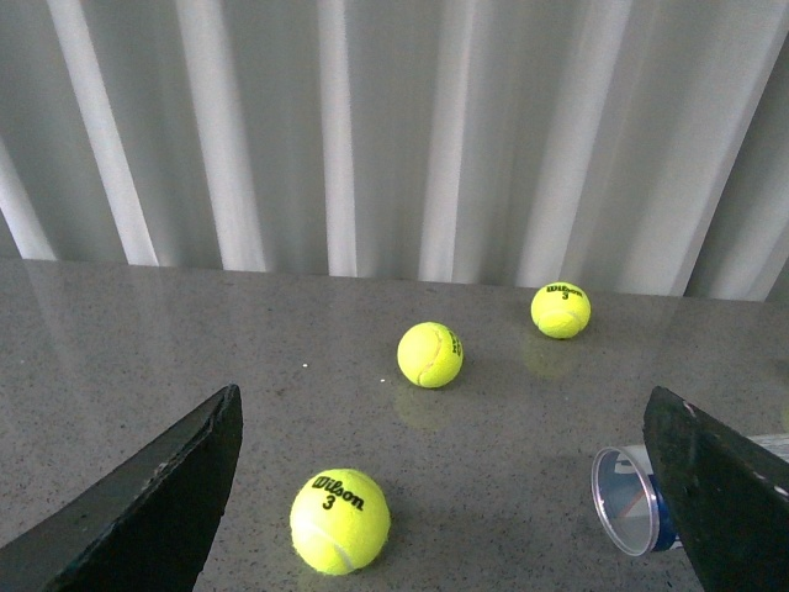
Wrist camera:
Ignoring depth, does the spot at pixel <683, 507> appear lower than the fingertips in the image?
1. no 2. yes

2

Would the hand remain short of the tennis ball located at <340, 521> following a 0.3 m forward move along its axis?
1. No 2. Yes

1

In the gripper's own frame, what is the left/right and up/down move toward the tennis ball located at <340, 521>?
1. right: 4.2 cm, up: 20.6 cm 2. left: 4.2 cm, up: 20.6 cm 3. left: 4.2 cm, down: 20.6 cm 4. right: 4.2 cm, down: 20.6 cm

3

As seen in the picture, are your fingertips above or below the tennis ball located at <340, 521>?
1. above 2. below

1

